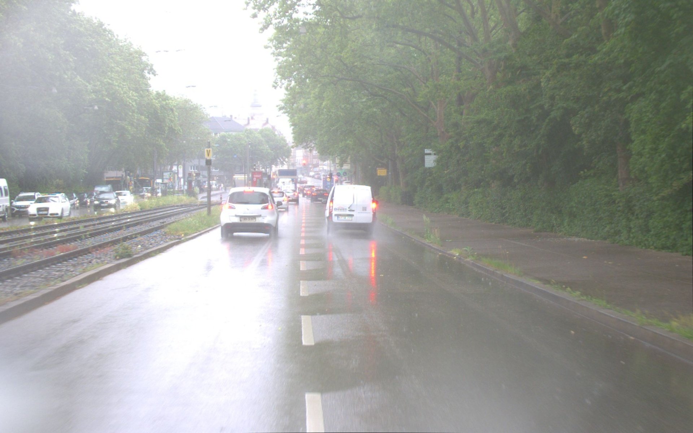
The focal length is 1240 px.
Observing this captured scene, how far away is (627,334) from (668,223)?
43.2 ft

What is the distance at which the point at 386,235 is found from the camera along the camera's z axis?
4265 centimetres

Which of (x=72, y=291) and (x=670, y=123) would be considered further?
(x=670, y=123)

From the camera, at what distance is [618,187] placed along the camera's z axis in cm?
3288

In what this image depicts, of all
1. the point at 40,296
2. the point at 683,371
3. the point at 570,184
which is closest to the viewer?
the point at 683,371

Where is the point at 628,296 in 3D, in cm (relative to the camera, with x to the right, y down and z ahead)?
(384, 114, 1669)

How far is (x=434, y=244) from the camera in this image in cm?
3687

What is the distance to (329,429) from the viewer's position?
801 cm

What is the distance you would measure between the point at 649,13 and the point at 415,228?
2308 centimetres

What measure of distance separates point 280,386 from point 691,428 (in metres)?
3.18

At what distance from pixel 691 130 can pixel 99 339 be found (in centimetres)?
1495

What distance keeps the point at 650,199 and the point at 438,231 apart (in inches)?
336

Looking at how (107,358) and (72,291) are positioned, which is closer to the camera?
(107,358)

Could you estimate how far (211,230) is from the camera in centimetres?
4357

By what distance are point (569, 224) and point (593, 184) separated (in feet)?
9.82

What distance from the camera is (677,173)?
84.9 ft

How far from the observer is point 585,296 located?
16759mm

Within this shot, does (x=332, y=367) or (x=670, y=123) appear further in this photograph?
(x=670, y=123)

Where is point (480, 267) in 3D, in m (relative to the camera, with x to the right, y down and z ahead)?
(2.88, 1.15, 26.15)

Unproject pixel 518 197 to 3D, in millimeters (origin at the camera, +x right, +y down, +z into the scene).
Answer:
(6824, -561, 48429)

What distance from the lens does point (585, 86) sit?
110 ft

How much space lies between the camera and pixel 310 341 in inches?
511

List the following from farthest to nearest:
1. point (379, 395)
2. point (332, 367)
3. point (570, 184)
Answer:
point (570, 184) > point (332, 367) > point (379, 395)
